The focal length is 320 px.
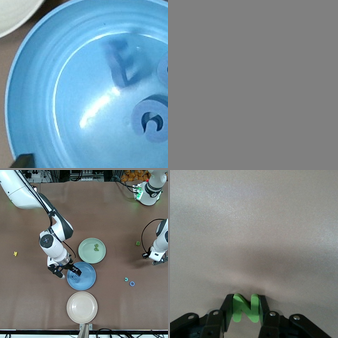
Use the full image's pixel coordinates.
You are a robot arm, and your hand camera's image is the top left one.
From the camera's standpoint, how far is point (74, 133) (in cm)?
28.2

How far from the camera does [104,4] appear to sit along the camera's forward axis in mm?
227

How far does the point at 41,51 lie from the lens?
26.4cm

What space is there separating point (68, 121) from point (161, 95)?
8.8cm

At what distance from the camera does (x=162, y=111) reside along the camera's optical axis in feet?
0.744

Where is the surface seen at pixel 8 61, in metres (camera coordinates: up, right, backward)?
(0.021, -0.068, -0.310)

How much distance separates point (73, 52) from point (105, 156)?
8.9 cm

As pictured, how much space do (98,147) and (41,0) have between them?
0.412ft

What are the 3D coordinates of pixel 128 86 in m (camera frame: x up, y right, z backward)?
(-0.002, 0.034, -0.246)

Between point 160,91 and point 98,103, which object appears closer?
point 160,91

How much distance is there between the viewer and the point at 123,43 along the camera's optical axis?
238 mm

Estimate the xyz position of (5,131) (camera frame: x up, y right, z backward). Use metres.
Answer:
(-0.044, -0.073, -0.332)

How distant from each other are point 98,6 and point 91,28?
0.069 feet

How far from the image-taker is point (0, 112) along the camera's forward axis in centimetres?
33.0

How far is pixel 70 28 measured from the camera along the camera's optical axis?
0.821 ft

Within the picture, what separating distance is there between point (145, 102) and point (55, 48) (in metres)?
0.084

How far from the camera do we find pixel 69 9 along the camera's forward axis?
23.8 centimetres

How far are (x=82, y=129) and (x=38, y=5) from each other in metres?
0.106

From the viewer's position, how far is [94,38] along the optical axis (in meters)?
0.250
